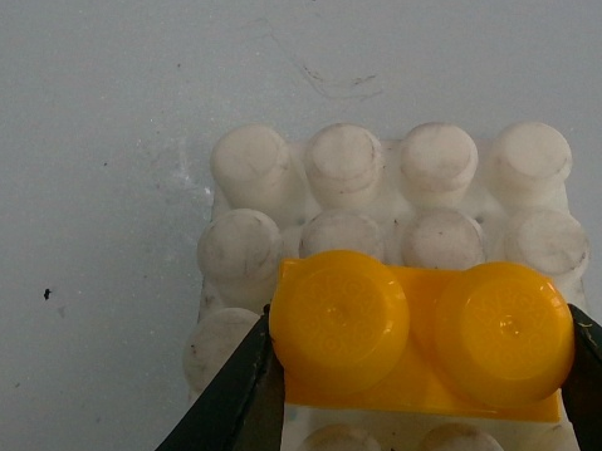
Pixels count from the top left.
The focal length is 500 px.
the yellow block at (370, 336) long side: 5.2 centimetres.
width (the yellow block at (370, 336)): 2.8 centimetres.
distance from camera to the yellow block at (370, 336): 9.1 centimetres.
